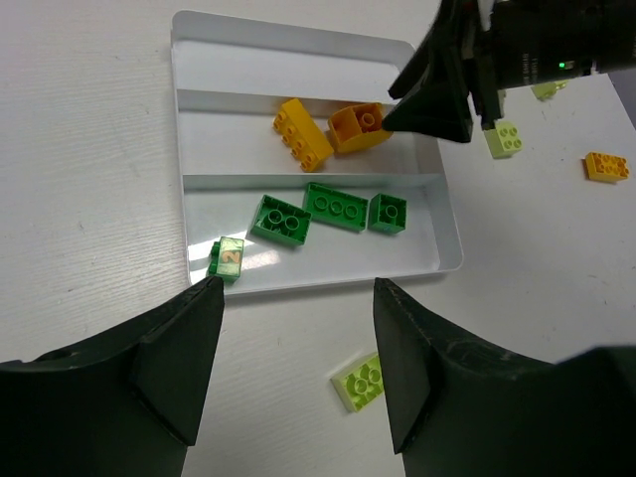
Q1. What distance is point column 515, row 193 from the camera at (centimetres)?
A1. 48 cm

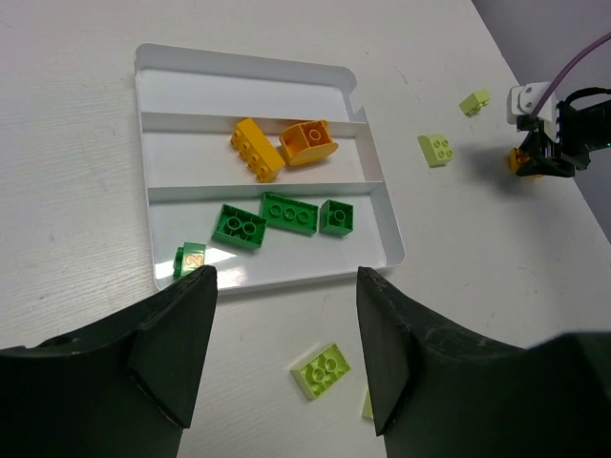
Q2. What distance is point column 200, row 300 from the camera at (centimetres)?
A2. 12 cm

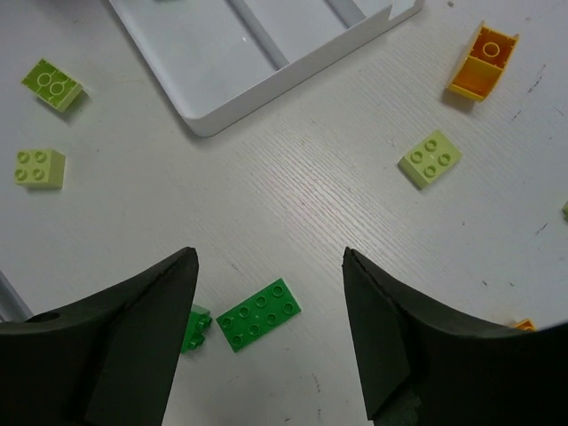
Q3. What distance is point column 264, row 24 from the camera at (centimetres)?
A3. 34 cm

